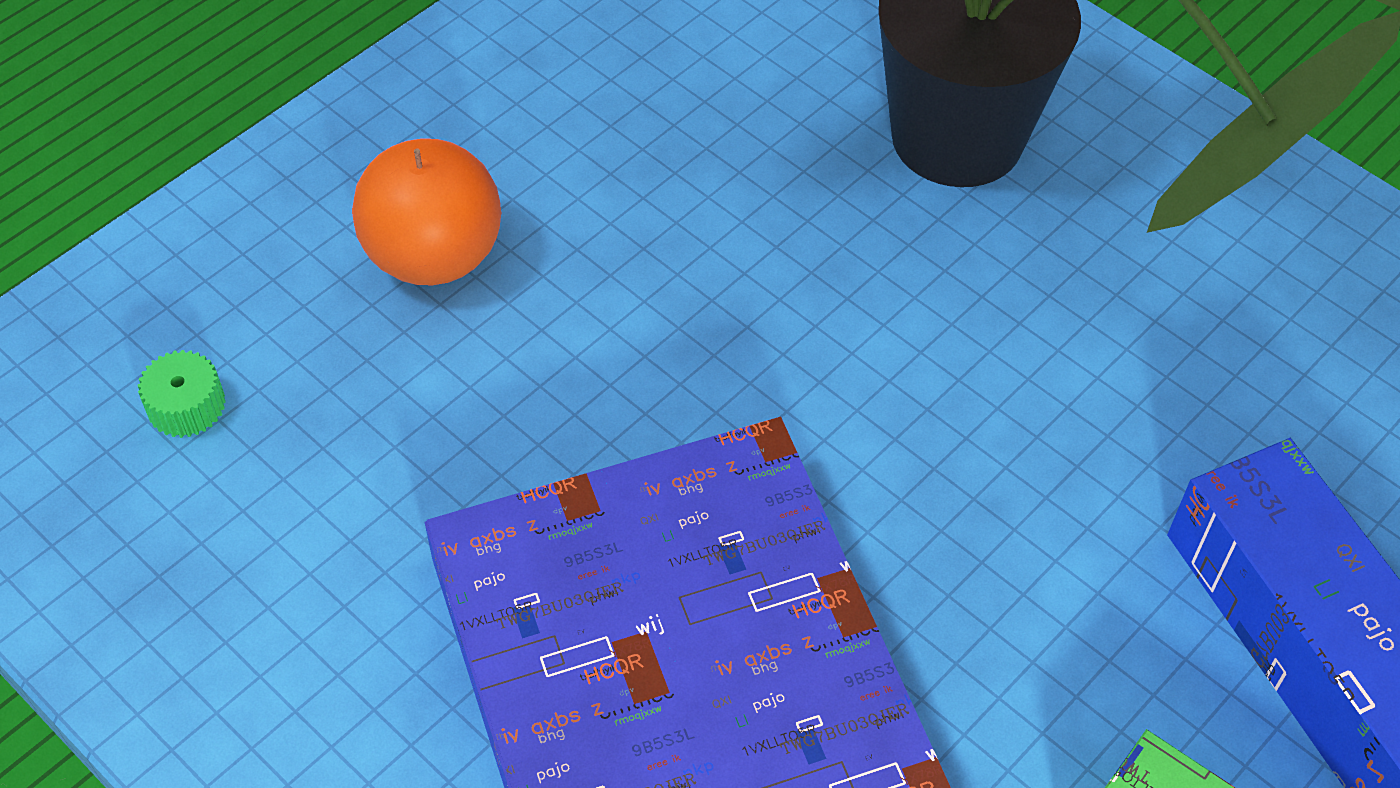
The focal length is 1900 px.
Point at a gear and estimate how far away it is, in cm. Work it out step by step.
Location: (181, 393)
Endpoints: (165, 353), (198, 433)
Apparent size = √((198 − 165)² + (433 − 353)²) = 87 px
Physical size ≈ 3.8 cm
Distance = focal length × physical size / apparent size = 1900 × 3.8 / 87 = 83.0 cm
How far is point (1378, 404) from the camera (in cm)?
82.6
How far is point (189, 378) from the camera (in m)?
0.81
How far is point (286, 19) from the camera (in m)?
2.02
